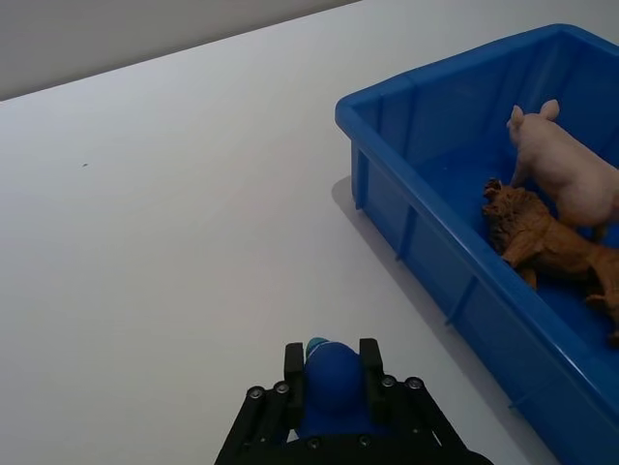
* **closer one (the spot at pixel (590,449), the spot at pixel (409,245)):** spot at pixel (590,449)
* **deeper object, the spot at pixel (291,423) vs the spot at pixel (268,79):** spot at pixel (268,79)
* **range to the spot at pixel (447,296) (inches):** 7.2
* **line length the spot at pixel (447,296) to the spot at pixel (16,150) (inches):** 12.5
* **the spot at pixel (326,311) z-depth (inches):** 8.0
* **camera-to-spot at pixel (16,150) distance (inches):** 11.2
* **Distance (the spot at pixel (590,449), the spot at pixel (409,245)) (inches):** 4.1
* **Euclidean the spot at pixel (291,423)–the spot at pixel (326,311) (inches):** 2.6
